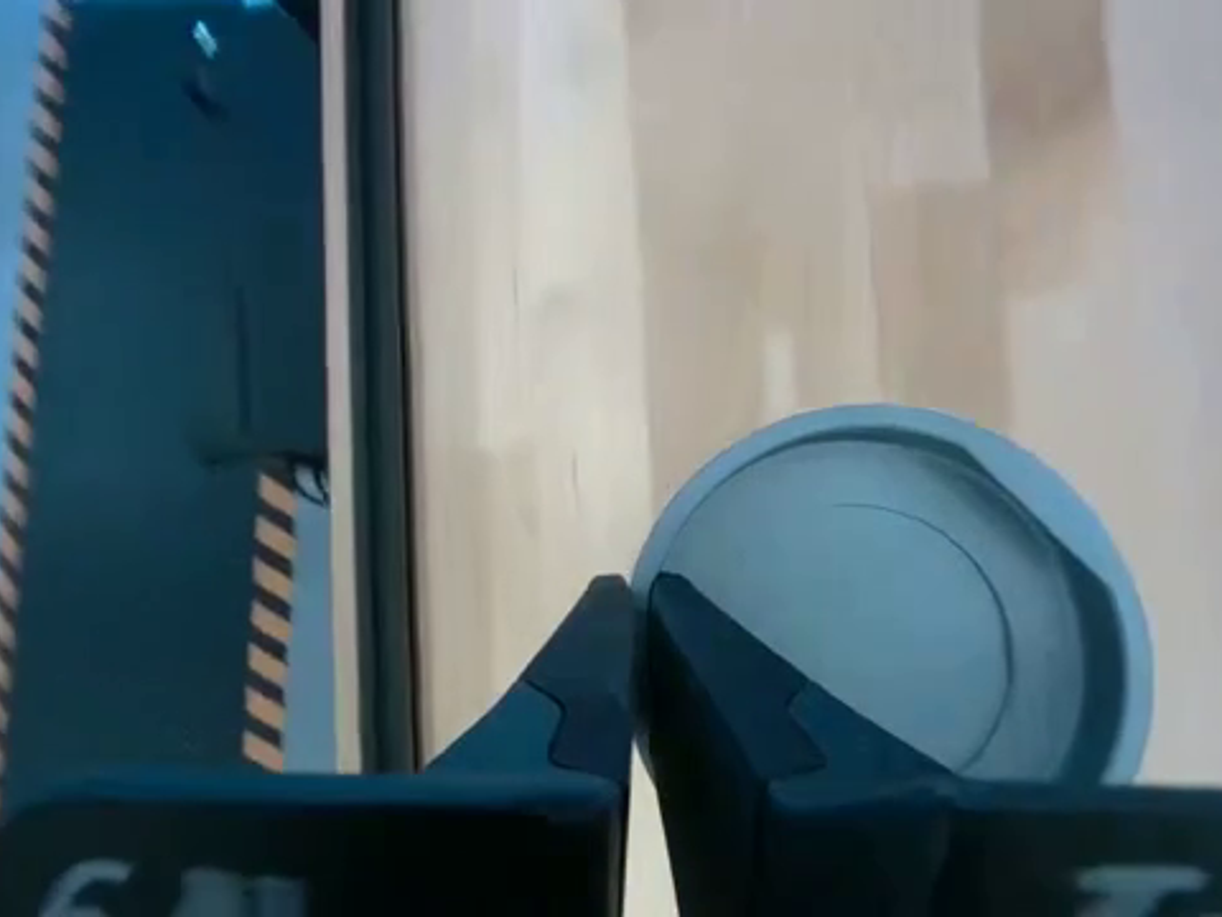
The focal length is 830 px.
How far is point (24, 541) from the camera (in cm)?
128.8
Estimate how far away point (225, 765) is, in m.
1.200
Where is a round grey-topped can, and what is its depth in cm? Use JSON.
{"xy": [894, 546], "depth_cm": 11.4}
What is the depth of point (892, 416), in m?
0.109
